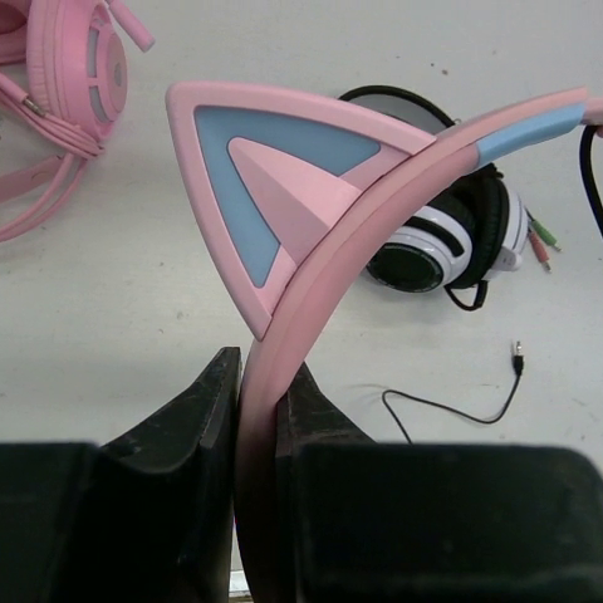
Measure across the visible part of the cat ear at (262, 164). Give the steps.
Actual size: about 4.0 cm
Opposite edges: (173, 86), (332, 225)
Apparent size = sqrt((332 - 173)^2 + (225 - 86)^2) = 211 px
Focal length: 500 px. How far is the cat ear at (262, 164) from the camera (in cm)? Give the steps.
Depth = focal length * actual size / apparent size = 500 * 4.0 / 211 = 9.5 cm
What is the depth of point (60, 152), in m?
0.40
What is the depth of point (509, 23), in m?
0.55
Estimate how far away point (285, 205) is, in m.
0.10
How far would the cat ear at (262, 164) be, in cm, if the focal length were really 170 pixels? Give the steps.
Depth = focal length * actual size / apparent size = 170 * 4.0 / 211 = 3.2 cm
